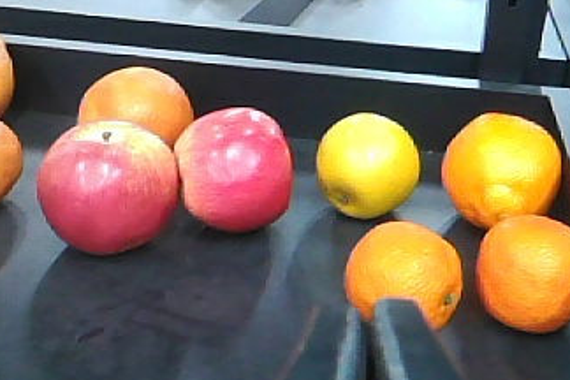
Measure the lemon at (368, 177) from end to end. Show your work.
Real span ≈ 8.4 cm
Edge pixels: (368, 113), (368, 219)
Span in pixels = 219 - 113 = 106 px
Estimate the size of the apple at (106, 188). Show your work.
Real span ≈ 9.4 cm
Edge pixels: (37, 188), (178, 188)
Span in pixels = 178 - 37 = 141 px
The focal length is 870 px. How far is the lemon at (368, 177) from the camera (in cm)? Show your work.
Depth = focal length × real span / span in pixels = 870 × 8.4 / 106 = 68.9 cm
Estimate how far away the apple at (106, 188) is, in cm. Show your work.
Depth = focal length × real span / span in pixels = 870 × 9.4 / 141 = 58.0 cm
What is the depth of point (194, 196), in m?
0.63
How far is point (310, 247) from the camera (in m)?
0.67
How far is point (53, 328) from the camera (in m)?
0.55
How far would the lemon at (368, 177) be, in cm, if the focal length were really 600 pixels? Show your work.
Depth = focal length × real span / span in pixels = 600 × 8.4 / 106 = 47.5 cm
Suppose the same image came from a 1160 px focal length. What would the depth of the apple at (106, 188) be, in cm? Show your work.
Depth = focal length × real span / span in pixels = 1160 × 9.4 / 141 = 77.3 cm
